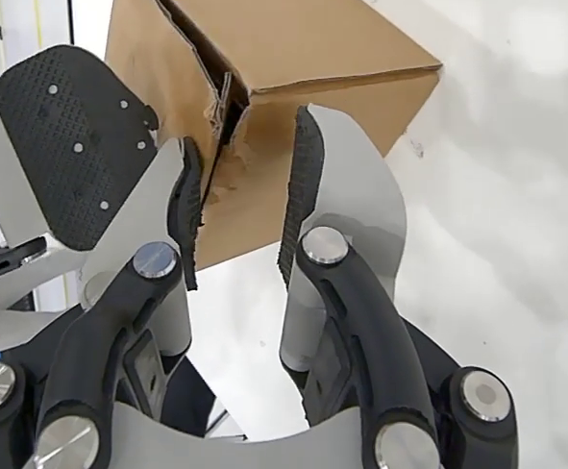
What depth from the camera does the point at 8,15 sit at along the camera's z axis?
2.840 metres

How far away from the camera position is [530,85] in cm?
12.6

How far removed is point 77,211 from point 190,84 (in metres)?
0.050

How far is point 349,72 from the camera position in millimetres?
122

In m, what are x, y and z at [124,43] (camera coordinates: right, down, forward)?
(-0.055, -0.061, 0.143)

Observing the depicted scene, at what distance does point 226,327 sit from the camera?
0.327 metres

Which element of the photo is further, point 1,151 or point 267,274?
point 267,274

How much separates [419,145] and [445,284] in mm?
50

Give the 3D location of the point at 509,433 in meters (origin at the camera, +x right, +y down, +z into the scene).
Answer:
(0.032, 0.028, 0.073)

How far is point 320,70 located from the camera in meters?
0.118

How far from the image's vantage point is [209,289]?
1.099 feet

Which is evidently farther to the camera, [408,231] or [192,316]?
[192,316]

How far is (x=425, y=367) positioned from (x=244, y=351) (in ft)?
0.815

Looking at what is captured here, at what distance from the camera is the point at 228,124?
0.115 meters

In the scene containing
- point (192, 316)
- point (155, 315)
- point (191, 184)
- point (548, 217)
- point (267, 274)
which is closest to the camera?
point (155, 315)

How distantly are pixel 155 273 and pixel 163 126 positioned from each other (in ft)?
0.209

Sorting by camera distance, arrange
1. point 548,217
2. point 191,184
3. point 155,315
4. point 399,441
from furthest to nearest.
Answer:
point 548,217
point 191,184
point 155,315
point 399,441

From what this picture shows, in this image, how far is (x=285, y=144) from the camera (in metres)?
0.130

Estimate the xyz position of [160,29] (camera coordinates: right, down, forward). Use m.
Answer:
(-0.037, -0.057, 0.123)

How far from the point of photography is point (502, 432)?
0.072 meters

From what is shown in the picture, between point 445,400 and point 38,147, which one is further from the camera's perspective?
point 38,147

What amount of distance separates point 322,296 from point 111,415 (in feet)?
0.118

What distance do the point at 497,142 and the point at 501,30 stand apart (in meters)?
0.033
